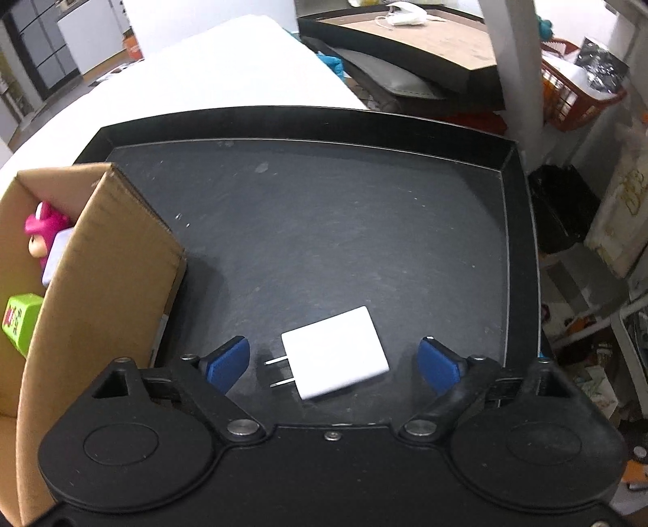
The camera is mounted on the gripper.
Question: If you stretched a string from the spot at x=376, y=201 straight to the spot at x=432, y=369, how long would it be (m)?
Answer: 0.13 m

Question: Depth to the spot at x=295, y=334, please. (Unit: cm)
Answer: 15 cm

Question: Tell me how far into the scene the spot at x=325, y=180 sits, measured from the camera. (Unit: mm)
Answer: 212 mm

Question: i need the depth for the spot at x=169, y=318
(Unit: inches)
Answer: 7 in

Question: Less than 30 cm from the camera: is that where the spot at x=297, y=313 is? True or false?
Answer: true

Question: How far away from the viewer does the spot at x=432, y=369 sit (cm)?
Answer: 11 cm

